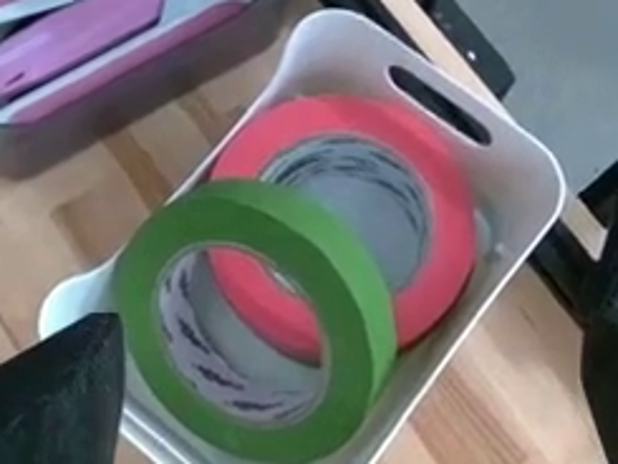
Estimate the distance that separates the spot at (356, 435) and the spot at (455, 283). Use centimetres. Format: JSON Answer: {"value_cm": 7.7}
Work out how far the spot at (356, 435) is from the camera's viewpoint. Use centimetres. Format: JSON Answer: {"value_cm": 33.7}
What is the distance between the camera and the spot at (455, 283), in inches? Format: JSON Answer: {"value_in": 14.0}
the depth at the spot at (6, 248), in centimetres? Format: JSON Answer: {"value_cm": 40.7}
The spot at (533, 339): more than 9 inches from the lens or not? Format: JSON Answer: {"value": true}
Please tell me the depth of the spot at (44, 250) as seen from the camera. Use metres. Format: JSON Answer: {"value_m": 0.408}
